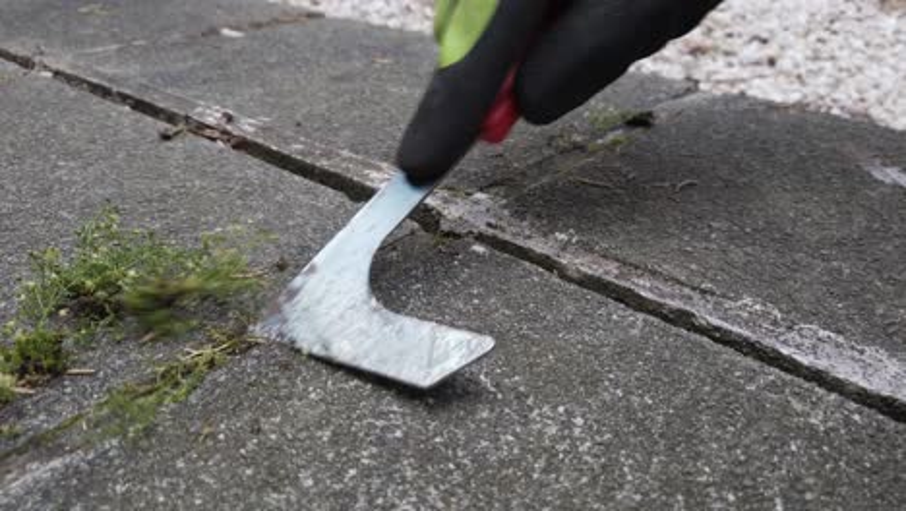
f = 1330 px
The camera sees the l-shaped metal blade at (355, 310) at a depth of 22.8 inches.
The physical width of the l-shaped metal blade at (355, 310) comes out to 3.6 inches.
